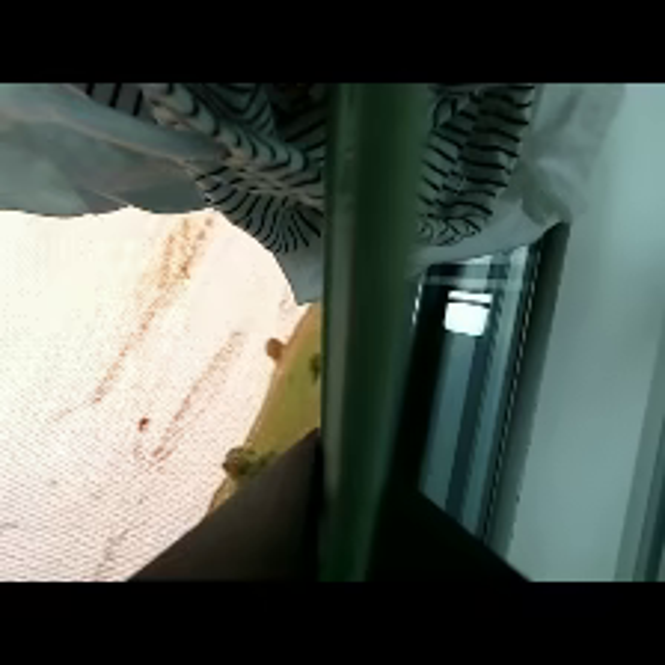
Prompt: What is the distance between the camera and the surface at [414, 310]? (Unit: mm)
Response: approximately 288 millimetres

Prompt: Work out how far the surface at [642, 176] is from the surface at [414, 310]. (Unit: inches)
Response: approximately 4.7 inches

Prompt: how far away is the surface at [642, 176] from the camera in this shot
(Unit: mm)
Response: approximately 310 millimetres

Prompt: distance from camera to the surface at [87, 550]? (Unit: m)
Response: approximately 0.268 metres

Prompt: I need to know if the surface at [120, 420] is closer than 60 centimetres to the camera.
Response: yes

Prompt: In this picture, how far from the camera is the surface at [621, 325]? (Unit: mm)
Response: approximately 311 millimetres

